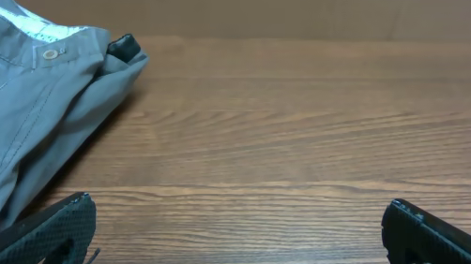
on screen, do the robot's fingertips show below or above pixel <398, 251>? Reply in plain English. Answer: In the image, the robot's fingertips are above pixel <398, 251>.
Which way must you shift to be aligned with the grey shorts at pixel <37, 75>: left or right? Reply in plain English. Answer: Going by the photo, left.
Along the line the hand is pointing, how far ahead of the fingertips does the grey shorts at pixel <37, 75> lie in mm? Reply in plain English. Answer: 191 mm from the fingertips.
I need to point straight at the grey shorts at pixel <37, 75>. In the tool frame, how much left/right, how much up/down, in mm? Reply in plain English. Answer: Move 189 mm to the left and 28 mm down.
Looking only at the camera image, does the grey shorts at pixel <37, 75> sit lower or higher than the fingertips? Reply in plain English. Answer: In the camera image, the grey shorts at pixel <37, 75> appears higher than the fingertips.
